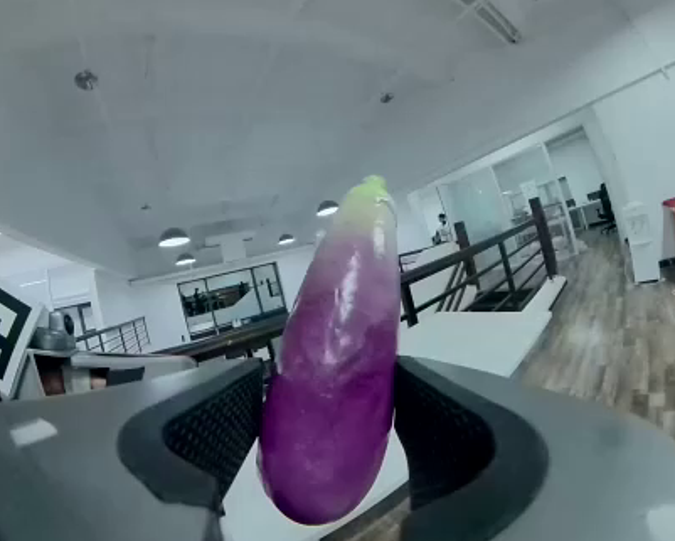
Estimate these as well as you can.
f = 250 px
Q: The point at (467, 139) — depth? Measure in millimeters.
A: About 3444 mm from the camera.
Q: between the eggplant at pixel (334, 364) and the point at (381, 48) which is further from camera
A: Looks like the point at (381, 48).
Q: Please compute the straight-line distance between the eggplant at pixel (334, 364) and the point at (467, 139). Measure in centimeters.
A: Somewhere around 446.3 cm.
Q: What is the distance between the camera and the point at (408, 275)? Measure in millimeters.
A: 1413 mm or so.
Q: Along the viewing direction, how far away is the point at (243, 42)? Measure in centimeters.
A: Close to 186.2 cm.
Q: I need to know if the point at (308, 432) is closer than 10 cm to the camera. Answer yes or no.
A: Yes
